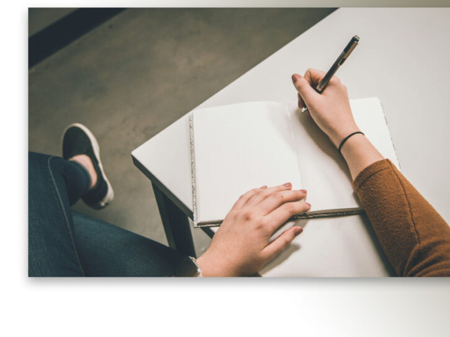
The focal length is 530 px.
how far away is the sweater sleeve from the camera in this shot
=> It's 29.0 in away.
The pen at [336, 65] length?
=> Around 5.3 in long.
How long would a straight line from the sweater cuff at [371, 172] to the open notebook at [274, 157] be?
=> Straight line: 5.5 in.
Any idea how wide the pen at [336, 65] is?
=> It measures about 0.4 in.
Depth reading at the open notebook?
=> Its depth is about 30.5 in.
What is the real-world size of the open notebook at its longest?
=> Looks like 11.6 in.
